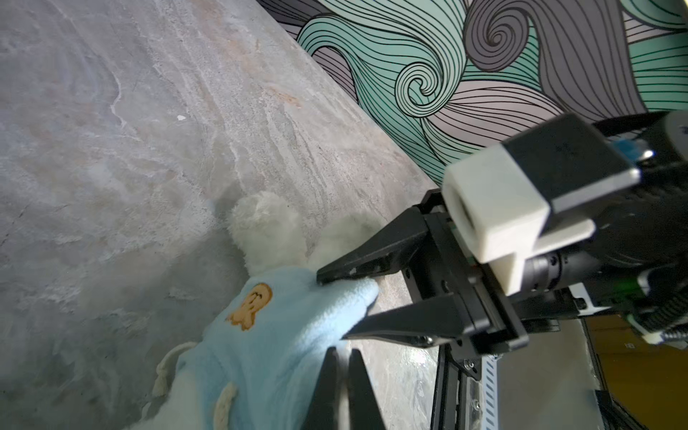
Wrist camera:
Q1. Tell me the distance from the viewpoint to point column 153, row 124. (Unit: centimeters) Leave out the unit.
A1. 26.7

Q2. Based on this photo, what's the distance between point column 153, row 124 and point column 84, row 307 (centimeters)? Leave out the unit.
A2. 18.2

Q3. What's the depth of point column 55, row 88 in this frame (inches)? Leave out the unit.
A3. 9.1

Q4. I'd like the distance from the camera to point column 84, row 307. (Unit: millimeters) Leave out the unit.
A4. 184

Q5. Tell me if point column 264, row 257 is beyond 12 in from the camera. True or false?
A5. false

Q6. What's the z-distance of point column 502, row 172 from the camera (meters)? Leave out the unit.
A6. 0.084

